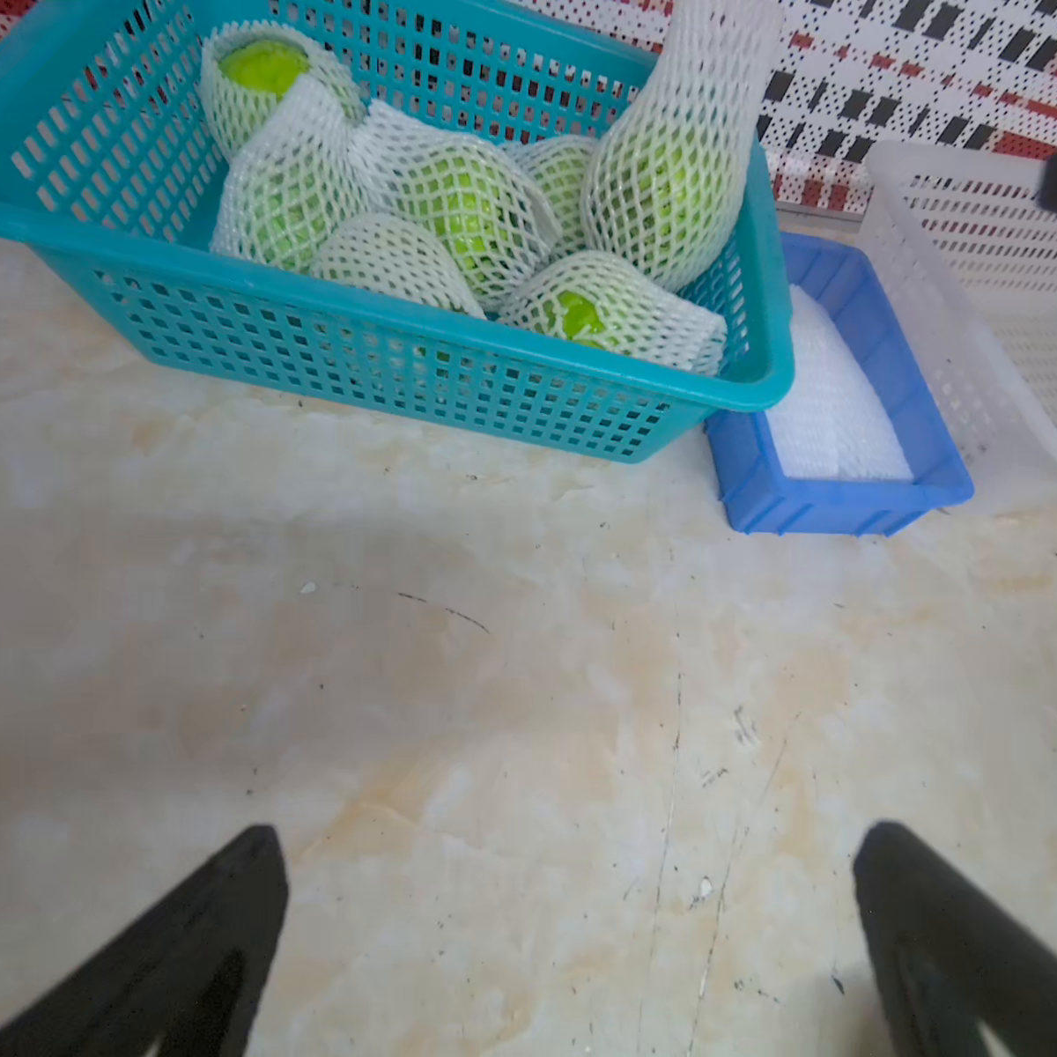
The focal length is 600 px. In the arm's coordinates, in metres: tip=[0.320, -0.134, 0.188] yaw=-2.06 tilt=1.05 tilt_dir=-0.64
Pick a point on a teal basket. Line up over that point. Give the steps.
Teal basket: at (355, 367)
Where the gripper would land: (461, 896)
Gap right in the image ~ -0.075 m
Gap up in the image ~ 0.203 m
Image right, in the arm's axes = (cos(yaw), sin(yaw)) = (cos(-2.06), sin(-2.06)) = (-0.470, -0.883)
Image up, in the arm's axes = (-sin(yaw), cos(yaw)) = (0.883, -0.470)
Move = gap right * image right + gap up * image up = -0.075 * (-0.470, -0.883) + 0.203 * (0.883, -0.470) = (0.214, -0.029) m
Goal = tip + move = (0.320, -0.134) + (0.214, -0.029) = (0.534, -0.163) m
Length of the move = sqrt(0.214**2 + (-0.029)**2) = 0.216 m
Lined up to begin with (within 0.02 m)? 0.216 >= 0.02, so no
